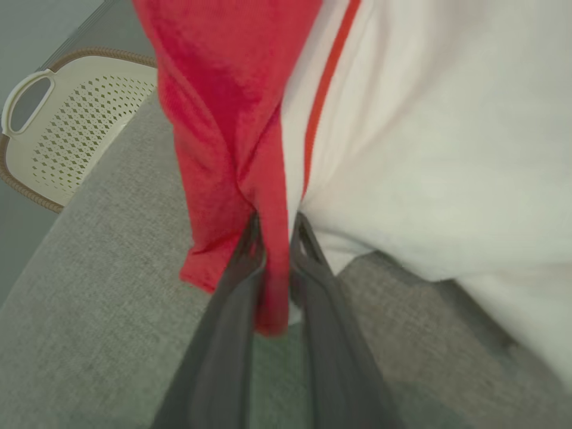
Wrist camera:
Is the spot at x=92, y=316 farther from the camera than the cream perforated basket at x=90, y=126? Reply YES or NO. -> NO
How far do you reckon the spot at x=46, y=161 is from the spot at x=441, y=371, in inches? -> 22.2 inches
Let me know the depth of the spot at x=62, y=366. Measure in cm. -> 11.5 centimetres
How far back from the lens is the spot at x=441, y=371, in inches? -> 3.7 inches
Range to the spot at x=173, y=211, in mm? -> 123 millimetres
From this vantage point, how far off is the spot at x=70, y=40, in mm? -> 499 millimetres
